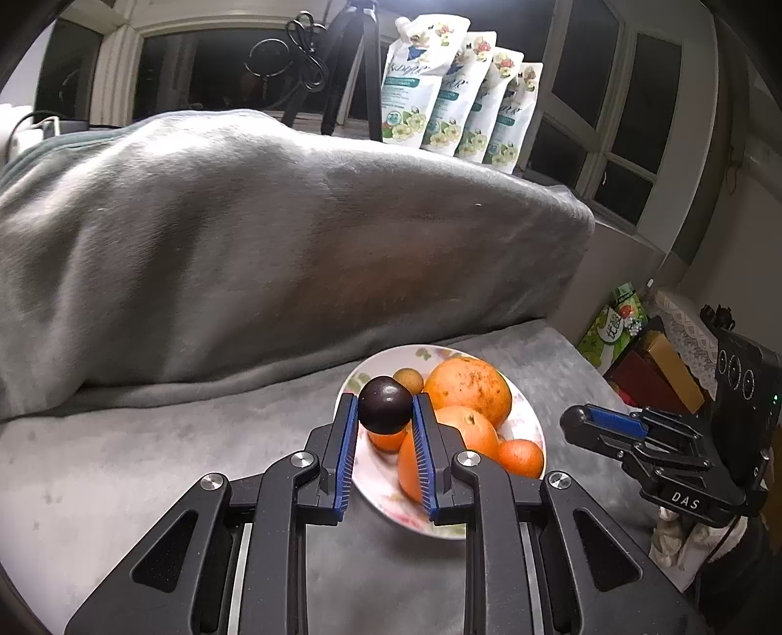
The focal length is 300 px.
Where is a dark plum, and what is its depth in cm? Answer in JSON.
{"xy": [385, 404], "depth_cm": 11.5}
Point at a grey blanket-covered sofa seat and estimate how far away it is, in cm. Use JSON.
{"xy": [147, 455], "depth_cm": 16.0}
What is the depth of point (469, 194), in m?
0.231
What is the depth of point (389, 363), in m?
0.264
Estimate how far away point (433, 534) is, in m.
0.149
